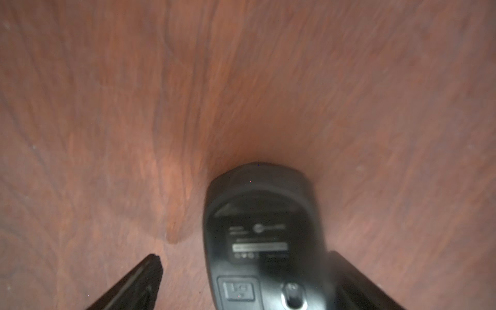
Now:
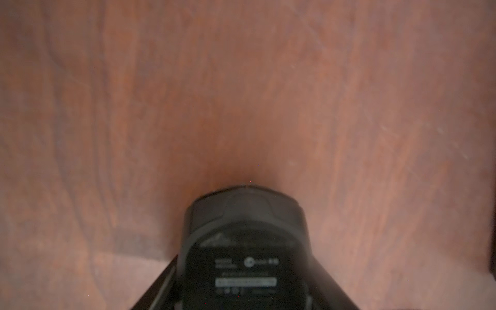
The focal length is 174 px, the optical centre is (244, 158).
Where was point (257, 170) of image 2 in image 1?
[325, 170]
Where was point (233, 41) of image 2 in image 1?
[329, 40]
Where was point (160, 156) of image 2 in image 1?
[238, 142]
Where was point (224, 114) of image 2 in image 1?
[305, 111]
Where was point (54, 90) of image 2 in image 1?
[162, 71]
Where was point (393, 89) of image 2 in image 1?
[493, 106]
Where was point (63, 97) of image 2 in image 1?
[168, 78]
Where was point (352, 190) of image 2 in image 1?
[417, 205]
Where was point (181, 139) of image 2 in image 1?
[260, 130]
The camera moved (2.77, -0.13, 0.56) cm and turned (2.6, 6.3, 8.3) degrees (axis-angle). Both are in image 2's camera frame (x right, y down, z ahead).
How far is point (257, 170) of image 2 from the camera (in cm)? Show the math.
In image 1: (325, 170)
Lens distortion: small
Corrected for the turn = (325, 170) rotated by (-2.6, -6.3, -8.3) degrees = (304, 167)
Parallax in x = 304 - 257 = 47 px
Pixels from centre = 304 - 244 = 60 px
Depth = (focal length · move right - pixels from centre · move ahead) / parallax = (174 · 2.77 - 60 · 0.56) / 47 = (481.98 - 33.6) / 47 = 448.38 / 47 = 9.5 cm
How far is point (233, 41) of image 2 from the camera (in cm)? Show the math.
In image 1: (329, 40)
Lens distortion: small, but non-square pixels can throw off triangulation
Estimated depth ≈ 8.0 cm
